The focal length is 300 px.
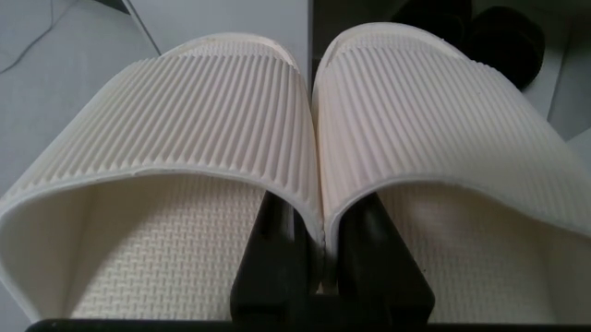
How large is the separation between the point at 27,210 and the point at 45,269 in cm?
2.7

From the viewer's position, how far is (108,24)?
113.8cm

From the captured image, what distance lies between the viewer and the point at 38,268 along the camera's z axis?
0.354 ft

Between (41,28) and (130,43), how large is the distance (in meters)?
0.480

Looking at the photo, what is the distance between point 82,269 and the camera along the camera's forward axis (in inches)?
4.68

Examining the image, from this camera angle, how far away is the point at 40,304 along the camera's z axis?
108 millimetres

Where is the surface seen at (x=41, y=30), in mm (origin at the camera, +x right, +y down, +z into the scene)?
(-1069, -565, 1266)

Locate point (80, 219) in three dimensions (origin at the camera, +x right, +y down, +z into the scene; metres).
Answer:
(-0.085, 0.022, 0.119)

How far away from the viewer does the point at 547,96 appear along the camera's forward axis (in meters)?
0.390

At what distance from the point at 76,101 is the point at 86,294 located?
1210mm

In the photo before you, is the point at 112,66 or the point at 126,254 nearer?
the point at 126,254

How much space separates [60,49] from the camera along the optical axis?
1.207 meters

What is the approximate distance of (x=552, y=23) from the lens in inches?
17.42

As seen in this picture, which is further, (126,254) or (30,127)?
(30,127)

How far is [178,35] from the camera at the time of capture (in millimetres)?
422

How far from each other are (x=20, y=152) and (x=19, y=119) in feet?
0.512

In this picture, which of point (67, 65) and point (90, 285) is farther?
point (67, 65)

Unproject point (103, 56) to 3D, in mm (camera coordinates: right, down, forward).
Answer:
(-734, -417, 1157)

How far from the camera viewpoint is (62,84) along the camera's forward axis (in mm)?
1115

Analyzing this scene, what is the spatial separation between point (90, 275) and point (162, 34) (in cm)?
41.2
